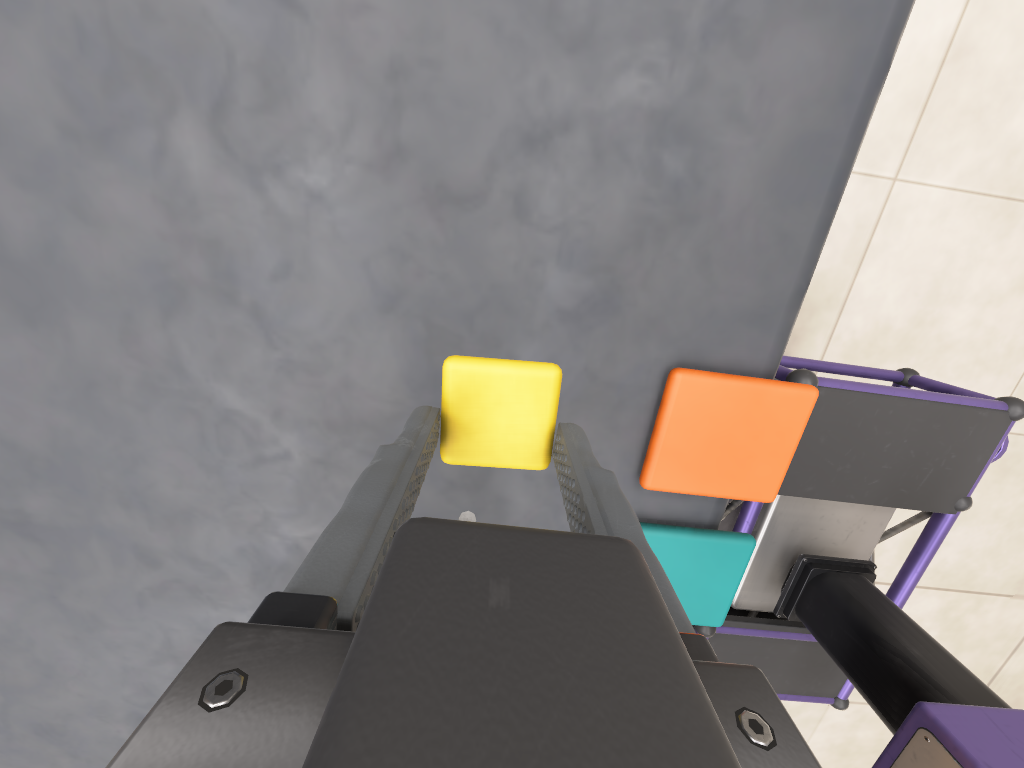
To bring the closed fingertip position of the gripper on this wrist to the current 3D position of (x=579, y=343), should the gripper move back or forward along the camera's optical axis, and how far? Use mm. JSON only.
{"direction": "forward", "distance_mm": 76}

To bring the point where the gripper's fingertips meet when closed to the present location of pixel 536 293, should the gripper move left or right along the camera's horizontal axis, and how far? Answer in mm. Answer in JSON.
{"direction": "right", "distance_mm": 21}

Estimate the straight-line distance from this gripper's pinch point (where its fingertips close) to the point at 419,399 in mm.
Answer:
103

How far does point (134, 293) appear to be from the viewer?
0.228m

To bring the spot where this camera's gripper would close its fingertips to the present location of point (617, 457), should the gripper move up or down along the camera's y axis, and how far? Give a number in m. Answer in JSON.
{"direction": "down", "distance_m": 0.031}

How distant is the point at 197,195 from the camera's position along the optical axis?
0.696 ft

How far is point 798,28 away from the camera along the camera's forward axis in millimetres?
193

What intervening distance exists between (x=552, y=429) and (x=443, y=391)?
0.161 feet

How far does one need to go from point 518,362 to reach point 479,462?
4.8 centimetres

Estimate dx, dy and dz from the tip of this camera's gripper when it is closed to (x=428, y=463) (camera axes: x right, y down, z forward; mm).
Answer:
(-25, 9, -25)

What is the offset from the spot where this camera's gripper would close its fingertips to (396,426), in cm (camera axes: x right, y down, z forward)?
(-7.2, 0.8, 9.2)

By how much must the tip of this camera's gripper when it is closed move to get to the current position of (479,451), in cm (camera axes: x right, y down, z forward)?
(-0.8, 0.8, -0.3)

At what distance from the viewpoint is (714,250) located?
0.226 meters

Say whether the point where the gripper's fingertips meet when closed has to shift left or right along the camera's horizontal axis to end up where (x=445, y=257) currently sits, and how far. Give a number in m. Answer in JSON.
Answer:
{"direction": "left", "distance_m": 0.033}

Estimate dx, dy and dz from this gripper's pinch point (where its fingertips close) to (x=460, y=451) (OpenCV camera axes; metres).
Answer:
(-0.016, 0.008, -0.003)

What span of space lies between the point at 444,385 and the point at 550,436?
5.0cm

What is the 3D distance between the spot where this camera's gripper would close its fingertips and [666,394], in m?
0.133

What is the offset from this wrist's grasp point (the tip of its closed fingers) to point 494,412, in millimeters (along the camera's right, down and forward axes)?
(-1, -9, -8)

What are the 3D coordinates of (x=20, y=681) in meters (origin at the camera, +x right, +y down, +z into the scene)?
(-0.425, 0.257, 0.329)

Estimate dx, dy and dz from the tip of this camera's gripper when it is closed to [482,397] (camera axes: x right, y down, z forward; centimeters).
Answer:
(-0.6, -1.6, -1.0)
